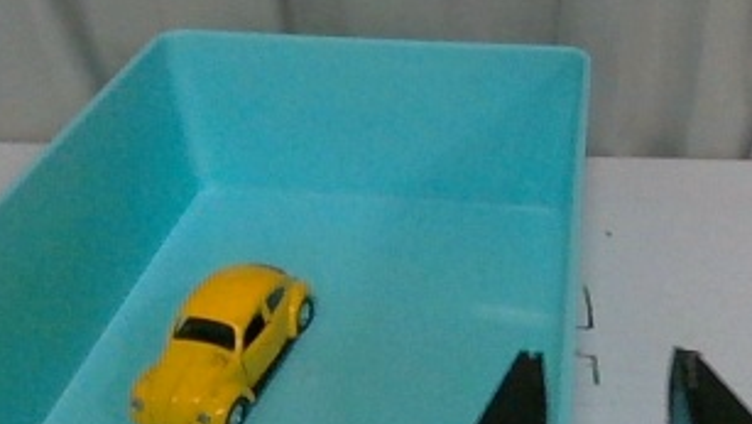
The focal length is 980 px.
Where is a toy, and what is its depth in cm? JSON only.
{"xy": [238, 322], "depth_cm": 42.1}
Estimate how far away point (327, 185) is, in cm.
57.6
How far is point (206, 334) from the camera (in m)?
0.419
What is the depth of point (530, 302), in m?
0.499
